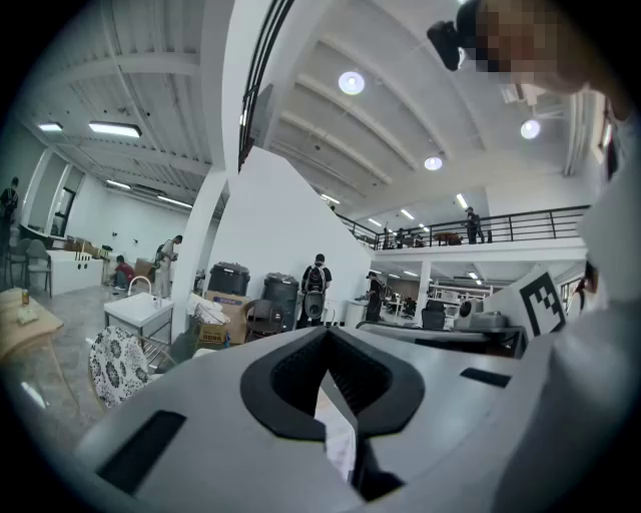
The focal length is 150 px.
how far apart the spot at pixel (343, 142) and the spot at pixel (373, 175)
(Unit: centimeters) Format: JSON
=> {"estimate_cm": 214}
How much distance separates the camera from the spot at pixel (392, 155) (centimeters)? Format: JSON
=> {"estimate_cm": 505}
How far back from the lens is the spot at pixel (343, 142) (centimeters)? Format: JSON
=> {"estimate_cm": 500}
